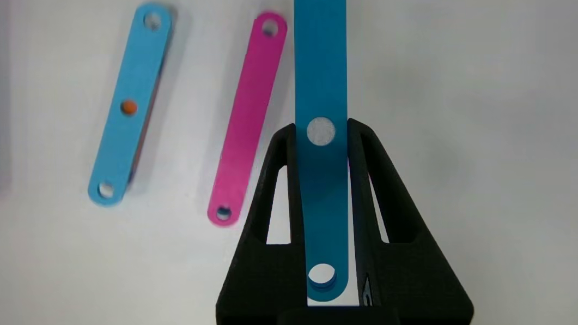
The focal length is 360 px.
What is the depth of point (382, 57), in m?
0.223
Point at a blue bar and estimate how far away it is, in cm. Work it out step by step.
Location: (319, 59)
Edges: (296, 129), (346, 128)
Apparent size = √((346 - 296)² + (129 - 128)²) = 50 px
Real size ≈ 1.9 cm
Distance from the camera = focal length · real size / apparent size = 360 · 1.9 / 50 = 13.7 cm
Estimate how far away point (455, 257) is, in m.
0.251
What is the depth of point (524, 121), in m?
0.240
